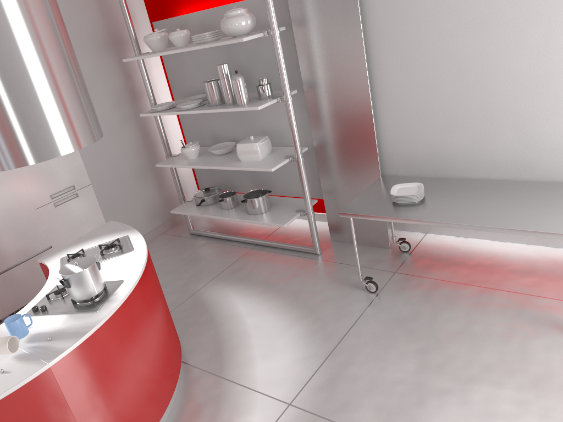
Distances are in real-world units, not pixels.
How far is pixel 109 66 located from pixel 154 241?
190 centimetres

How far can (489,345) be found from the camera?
2.94 meters

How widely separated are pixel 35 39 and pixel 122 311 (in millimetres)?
1380

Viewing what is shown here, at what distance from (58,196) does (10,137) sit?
2.50 meters

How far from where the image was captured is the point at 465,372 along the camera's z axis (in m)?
2.79

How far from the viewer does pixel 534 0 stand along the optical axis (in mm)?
2916

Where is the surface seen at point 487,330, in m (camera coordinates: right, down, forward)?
(1.30, 0.75, 3.07)

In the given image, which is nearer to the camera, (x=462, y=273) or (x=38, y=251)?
(x=462, y=273)

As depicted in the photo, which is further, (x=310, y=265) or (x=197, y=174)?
(x=197, y=174)

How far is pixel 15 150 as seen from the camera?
2.29 meters

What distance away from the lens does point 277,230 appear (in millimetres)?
5055

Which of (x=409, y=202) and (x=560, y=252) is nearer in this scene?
(x=409, y=202)

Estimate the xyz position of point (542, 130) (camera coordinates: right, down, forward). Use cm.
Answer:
(171, -53, 319)

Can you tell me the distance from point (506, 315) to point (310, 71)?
7.58 feet

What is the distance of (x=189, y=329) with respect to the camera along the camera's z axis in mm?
3727

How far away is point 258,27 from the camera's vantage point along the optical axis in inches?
162

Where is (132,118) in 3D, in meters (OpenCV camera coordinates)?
(-1.58, -0.98, 5.19)

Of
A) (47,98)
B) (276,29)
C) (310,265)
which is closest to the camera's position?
(47,98)

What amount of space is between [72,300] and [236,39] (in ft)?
7.08

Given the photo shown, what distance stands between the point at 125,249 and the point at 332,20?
2230 mm

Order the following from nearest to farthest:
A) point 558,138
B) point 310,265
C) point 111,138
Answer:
point 558,138 → point 310,265 → point 111,138

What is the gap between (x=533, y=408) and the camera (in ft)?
8.14

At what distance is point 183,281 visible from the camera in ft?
14.6
